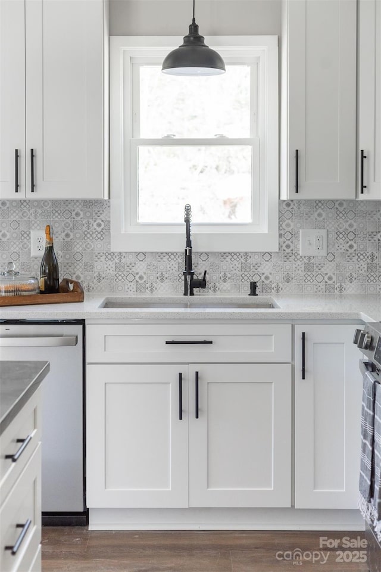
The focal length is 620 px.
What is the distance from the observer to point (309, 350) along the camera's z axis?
8.41 ft

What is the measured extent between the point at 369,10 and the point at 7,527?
259cm

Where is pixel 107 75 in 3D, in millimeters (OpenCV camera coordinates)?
(-405, -1023, 3018)

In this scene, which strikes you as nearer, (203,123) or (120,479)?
(120,479)

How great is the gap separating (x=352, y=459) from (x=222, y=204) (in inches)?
55.2

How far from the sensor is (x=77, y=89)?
111 inches

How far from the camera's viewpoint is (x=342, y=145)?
112 inches

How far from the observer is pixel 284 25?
2932 mm

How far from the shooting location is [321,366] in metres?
2.57

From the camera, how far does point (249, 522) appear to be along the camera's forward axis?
8.73 ft

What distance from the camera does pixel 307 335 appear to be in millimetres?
2561

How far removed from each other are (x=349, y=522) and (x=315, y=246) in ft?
4.31

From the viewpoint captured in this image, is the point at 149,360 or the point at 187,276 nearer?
the point at 149,360

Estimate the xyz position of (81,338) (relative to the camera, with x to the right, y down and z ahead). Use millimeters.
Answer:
(-450, 218, 2562)

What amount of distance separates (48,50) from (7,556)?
226cm

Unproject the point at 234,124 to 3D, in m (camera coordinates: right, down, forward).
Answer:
(0.22, -0.83, 3.18)

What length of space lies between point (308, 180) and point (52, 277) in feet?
4.18

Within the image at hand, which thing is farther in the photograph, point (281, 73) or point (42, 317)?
point (281, 73)

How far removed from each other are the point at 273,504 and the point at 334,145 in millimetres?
1611

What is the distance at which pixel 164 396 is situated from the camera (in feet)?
8.45

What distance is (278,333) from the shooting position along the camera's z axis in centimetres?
256
